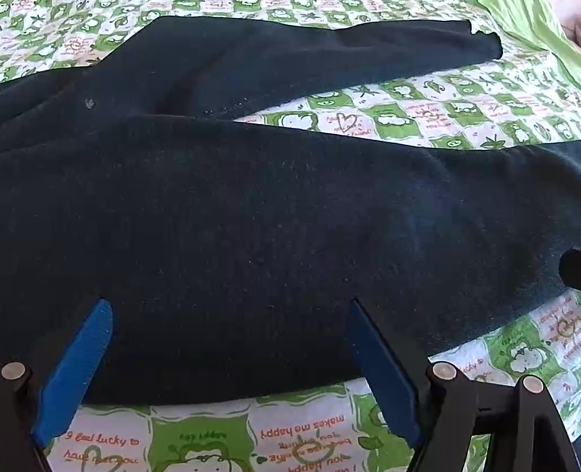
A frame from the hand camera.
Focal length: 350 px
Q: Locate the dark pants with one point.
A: (x=178, y=221)
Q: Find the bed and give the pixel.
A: (x=201, y=457)
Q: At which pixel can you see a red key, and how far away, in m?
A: I can't see the red key here.
